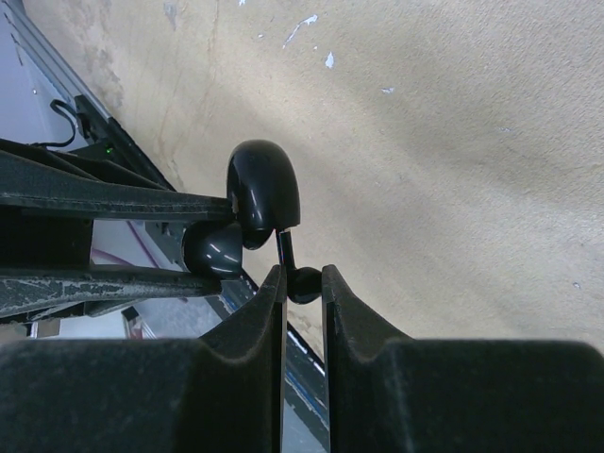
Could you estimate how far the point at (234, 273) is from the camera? About 0.140 meters
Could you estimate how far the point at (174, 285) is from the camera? About 0.131 meters
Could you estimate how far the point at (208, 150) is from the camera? About 0.312 meters
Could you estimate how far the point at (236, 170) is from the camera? About 0.140 meters
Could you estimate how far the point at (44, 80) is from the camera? About 0.535 meters
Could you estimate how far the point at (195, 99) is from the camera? About 0.292 meters
